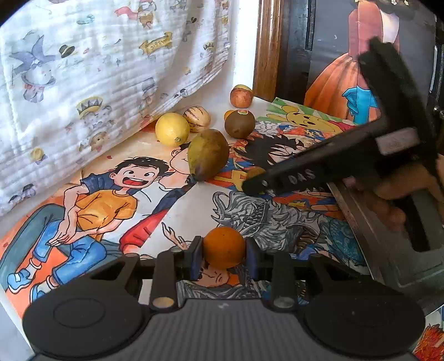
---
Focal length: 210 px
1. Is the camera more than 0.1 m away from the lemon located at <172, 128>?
Yes
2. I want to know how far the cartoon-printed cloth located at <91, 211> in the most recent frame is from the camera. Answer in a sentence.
Judging by eye, the cartoon-printed cloth located at <91, 211> in the most recent frame is 0.187 m from the camera.
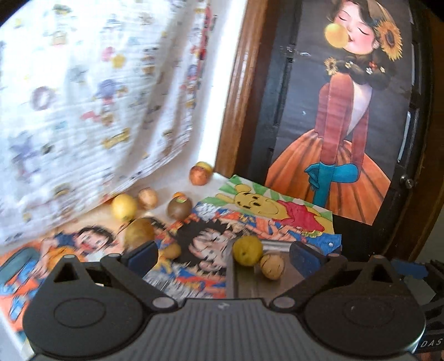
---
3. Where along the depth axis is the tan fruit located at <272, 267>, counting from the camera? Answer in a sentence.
The camera depth at the tan fruit located at <272, 267> is 0.310 m.
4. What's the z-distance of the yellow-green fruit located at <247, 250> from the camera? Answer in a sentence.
Looking through the camera, the yellow-green fruit located at <247, 250> is about 0.329 m away.
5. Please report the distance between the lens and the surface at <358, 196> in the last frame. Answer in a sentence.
The surface at <358, 196> in the last frame lies at roughly 0.806 m from the camera.
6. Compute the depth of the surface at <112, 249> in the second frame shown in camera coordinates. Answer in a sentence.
The surface at <112, 249> in the second frame shown has a depth from the camera of 0.309 m.
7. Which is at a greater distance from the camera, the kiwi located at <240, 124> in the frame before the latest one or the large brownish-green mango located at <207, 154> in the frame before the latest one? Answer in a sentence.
Given the kiwi located at <240, 124> in the frame before the latest one and the large brownish-green mango located at <207, 154> in the frame before the latest one, the farther one from the lens is the kiwi.
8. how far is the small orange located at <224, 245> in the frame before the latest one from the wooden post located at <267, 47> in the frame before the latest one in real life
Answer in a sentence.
distance from the wooden post located at <267, 47> in the frame before the latest one to the small orange located at <224, 245> in the frame before the latest one is roughly 0.627 m
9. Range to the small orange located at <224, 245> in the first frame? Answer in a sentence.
The small orange located at <224, 245> in the first frame is at a depth of 0.133 m.
